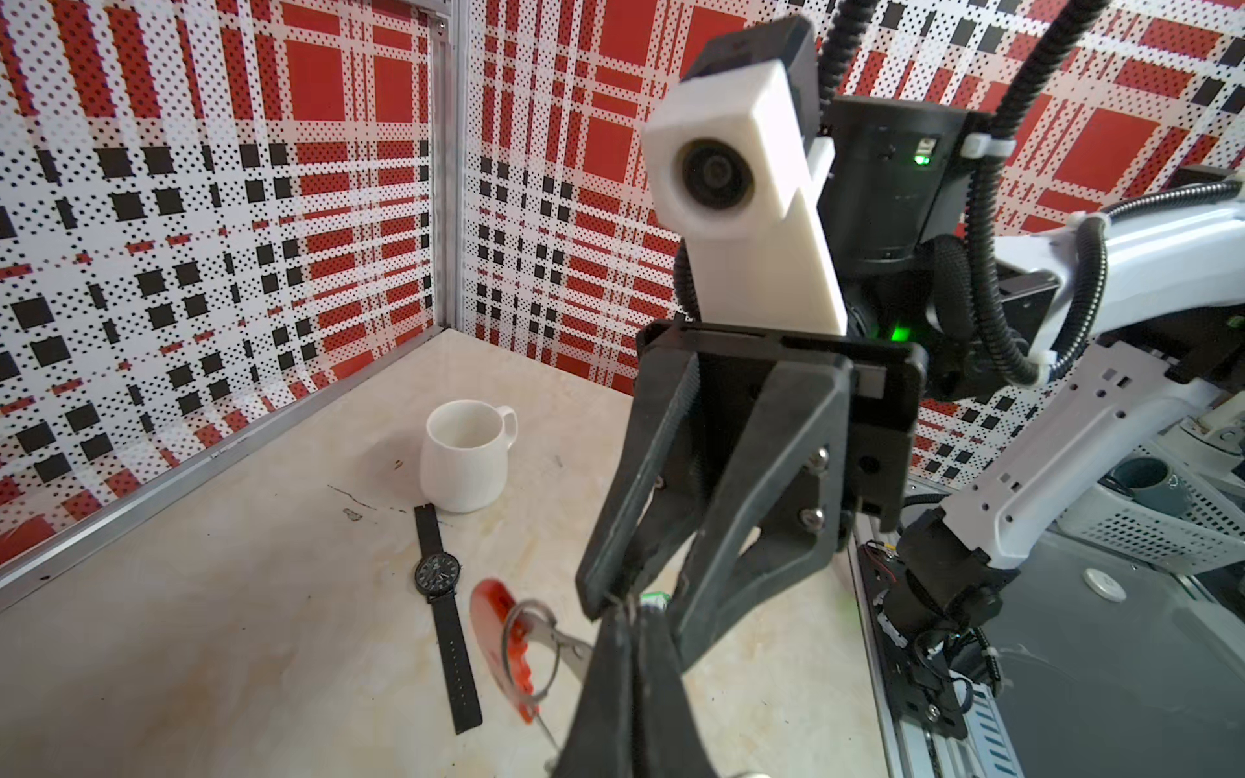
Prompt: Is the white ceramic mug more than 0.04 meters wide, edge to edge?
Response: Yes.

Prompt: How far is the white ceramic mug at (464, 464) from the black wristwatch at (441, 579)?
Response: 0.103 meters.

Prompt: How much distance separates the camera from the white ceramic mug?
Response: 0.451 meters.

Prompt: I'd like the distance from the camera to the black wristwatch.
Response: 0.417 meters.

